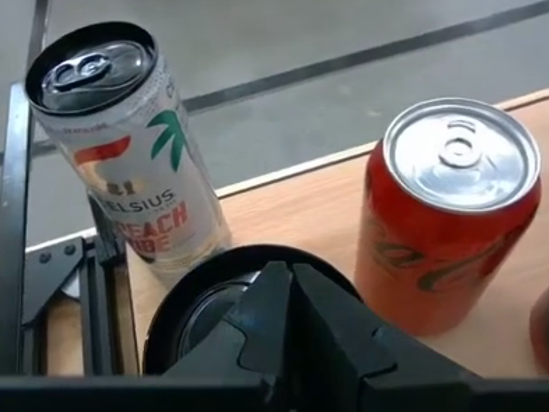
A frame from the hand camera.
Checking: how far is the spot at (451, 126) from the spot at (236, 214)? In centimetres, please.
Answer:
16.9
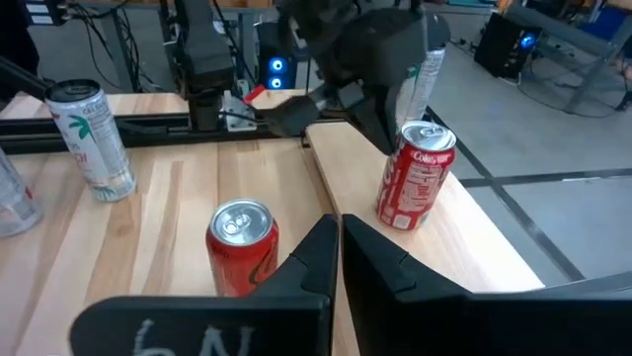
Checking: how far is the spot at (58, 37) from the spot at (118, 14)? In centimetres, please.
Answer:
121.5
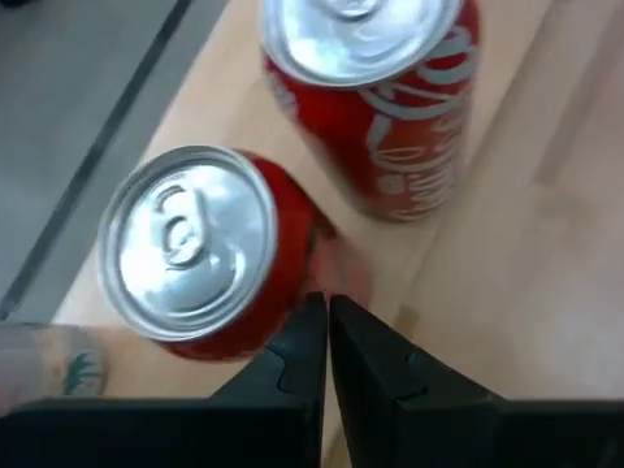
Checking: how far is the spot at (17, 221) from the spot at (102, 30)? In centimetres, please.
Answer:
83.2
